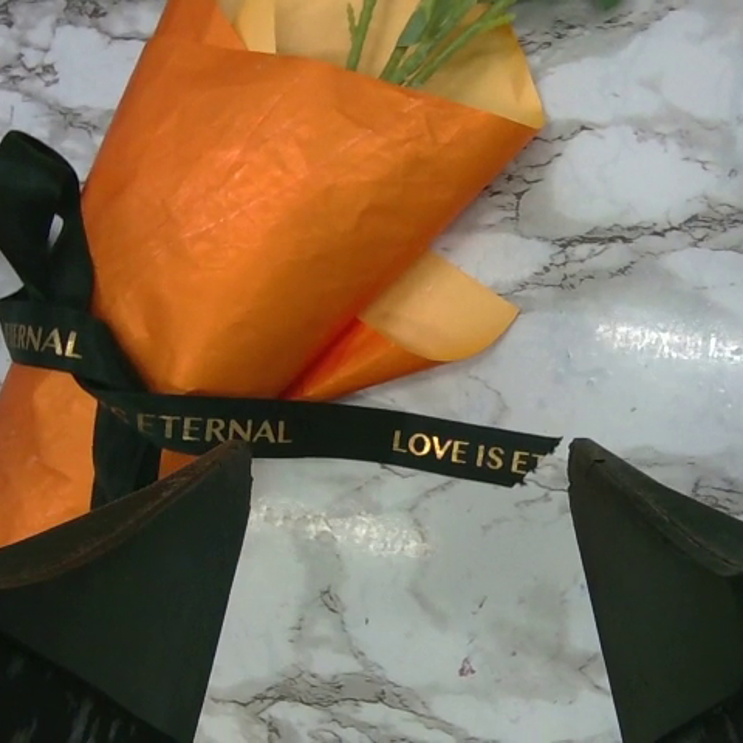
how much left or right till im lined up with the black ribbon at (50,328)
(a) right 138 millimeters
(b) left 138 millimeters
(b) left 138 millimeters
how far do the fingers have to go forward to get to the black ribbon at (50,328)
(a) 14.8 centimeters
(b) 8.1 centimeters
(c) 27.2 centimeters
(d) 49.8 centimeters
(b) 8.1 centimeters
